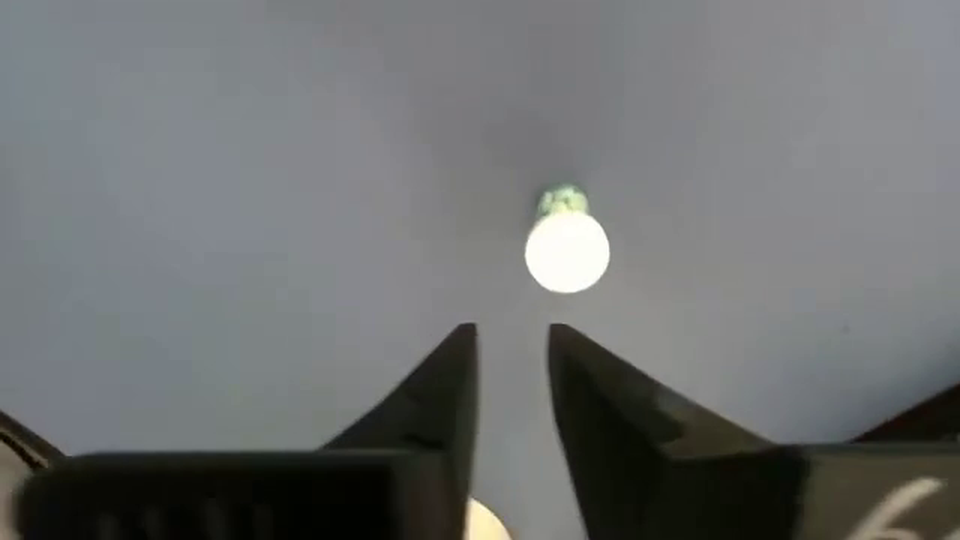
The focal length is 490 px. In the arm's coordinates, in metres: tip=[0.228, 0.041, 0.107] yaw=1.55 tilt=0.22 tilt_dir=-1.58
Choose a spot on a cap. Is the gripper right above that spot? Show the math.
Cap: at (567, 251)
Where the gripper would land: (545, 269)
Gap right in the picture ≈ 0.007 m
Gap up in the picture ≈ 0.005 m
Picture right, in the arm's axes = (cos(yaw), sin(yaw)) = (cos(1.55), sin(1.55)) = (0.021, 1.000)
Picture up, in the arm's axes = (-sin(yaw), cos(yaw)) = (-1.000, 0.021)
Move = gap right × picture right + gap up × picture up = 0.007 × (0.021, 1.000) + 0.005 × (-1.000, 0.021) = (-0.005, 0.007) m
New position = tip + move = (0.228, 0.041) + (-0.005, 0.007) = (0.223, 0.048) m
Length of the move = √((-0.005)² + 0.007²) = 0.009 m
Lined up (within 0.02 m)? 0.009 < 0.02, so yes
